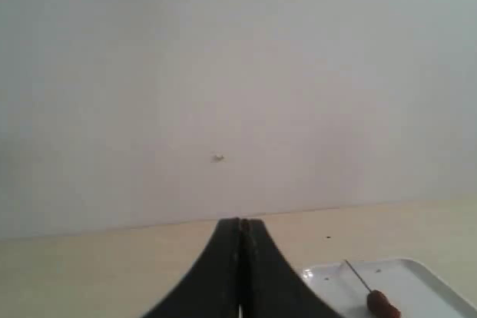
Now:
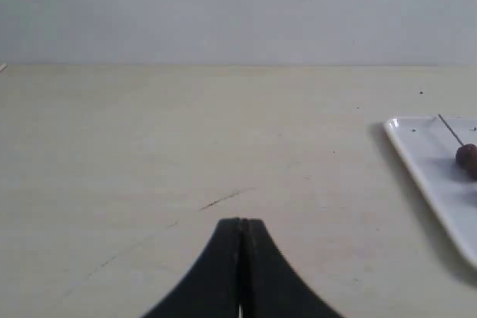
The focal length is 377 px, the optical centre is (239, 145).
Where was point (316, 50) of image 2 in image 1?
[231, 205]
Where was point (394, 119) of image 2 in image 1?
[307, 270]
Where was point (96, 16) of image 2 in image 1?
[7, 196]
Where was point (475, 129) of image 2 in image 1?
[379, 271]
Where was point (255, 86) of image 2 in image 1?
[175, 248]
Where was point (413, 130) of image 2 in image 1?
[326, 279]
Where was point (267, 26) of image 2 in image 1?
[183, 188]
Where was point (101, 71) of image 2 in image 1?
[9, 250]
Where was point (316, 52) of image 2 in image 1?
[231, 207]
